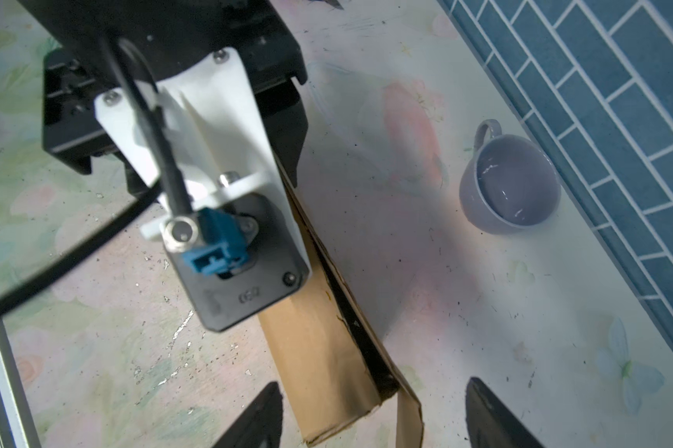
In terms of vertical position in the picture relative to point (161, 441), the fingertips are further up.
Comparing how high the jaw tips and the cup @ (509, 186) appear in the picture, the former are lower.
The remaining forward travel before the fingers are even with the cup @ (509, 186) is 32.2 centimeters.
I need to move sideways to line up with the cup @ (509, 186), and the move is 20.9 centimeters to the right.
